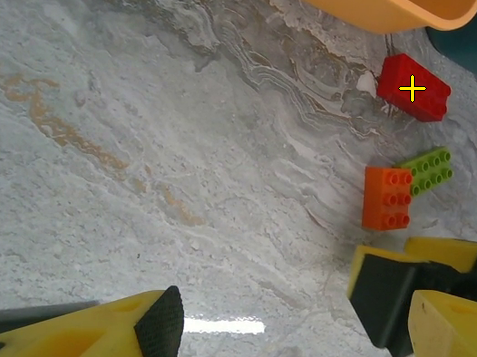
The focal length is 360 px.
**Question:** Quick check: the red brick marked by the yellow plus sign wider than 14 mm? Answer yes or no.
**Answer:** yes

